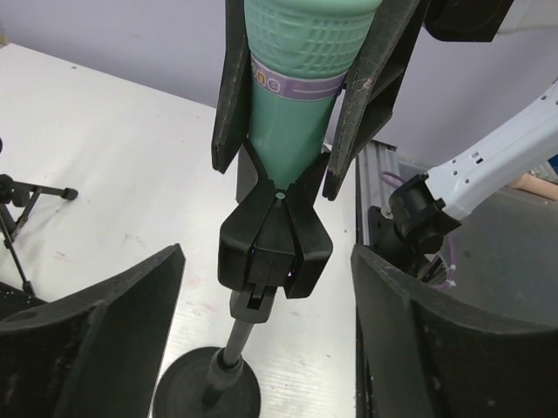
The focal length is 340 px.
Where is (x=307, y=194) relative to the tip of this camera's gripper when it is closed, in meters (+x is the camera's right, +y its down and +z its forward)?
(0.018, -0.027, 0.001)

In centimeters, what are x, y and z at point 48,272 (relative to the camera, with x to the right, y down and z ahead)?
(-27.3, 6.9, 39.5)

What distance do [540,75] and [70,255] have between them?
31.73 inches

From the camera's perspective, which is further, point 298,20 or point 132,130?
point 132,130

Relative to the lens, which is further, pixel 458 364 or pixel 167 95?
pixel 167 95

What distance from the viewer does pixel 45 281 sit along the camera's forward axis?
1.271 feet

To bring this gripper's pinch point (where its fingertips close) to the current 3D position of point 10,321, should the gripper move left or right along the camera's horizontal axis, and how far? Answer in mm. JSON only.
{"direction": "left", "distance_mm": 52}

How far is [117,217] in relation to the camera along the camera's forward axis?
46.6 centimetres

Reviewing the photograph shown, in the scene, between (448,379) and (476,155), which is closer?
(448,379)

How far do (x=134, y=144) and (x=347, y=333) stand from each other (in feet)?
1.45

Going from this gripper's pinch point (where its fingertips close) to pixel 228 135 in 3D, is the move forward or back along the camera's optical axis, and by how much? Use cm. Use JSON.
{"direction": "back", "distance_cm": 2.4}

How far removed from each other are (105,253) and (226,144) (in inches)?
14.68

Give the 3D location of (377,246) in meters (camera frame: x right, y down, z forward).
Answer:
(0.153, 0.052, 0.539)

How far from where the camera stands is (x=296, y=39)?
101mm

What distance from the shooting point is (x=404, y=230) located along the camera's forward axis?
1.484 feet

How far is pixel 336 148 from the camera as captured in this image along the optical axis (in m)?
0.12

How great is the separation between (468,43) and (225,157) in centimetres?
63.6

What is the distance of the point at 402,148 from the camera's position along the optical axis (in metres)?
0.76

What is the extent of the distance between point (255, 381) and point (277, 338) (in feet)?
0.20

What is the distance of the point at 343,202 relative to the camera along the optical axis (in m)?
0.61

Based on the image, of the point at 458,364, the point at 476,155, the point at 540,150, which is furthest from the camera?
the point at 476,155

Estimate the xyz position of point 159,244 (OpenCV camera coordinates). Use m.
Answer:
(-0.164, 0.042, 0.458)

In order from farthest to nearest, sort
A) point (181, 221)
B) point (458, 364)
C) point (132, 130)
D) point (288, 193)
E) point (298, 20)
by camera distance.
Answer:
point (132, 130) > point (181, 221) > point (288, 193) > point (298, 20) > point (458, 364)

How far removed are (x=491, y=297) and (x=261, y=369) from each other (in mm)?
406

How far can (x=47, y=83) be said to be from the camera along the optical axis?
1.963 feet

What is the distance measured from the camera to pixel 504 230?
26.86 inches

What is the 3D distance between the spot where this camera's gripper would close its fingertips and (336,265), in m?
0.38
